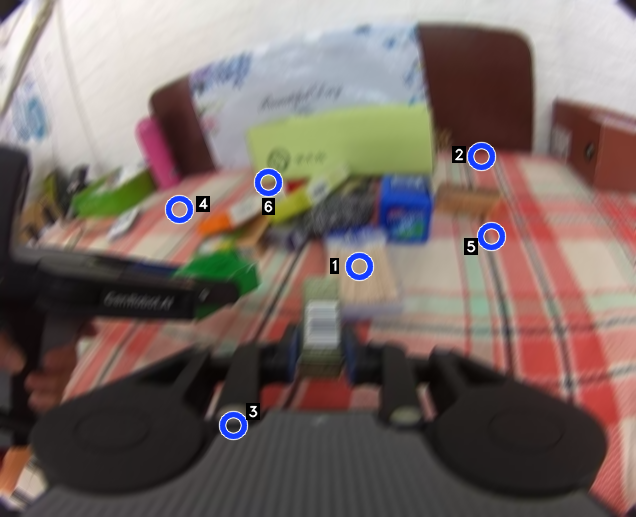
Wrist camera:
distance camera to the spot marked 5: 282 mm.
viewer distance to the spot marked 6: 506 mm.
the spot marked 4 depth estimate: 513 mm.
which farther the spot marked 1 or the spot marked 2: The spot marked 2.
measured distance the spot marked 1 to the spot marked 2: 350 mm.
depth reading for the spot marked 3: 54 mm.
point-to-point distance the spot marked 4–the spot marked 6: 180 mm.
